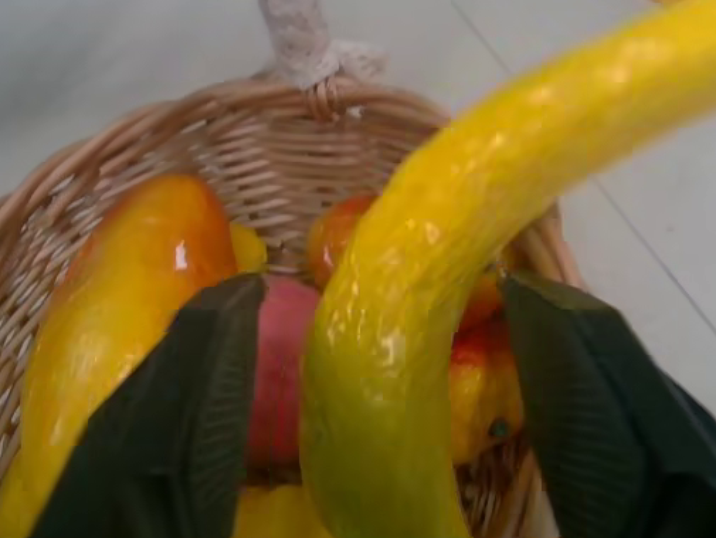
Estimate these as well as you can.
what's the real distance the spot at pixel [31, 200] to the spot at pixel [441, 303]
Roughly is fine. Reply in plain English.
Somewhere around 15 cm.

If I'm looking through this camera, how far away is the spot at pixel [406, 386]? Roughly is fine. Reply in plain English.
9 cm or so.

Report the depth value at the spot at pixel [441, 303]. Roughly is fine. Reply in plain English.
Looks like 10 cm.

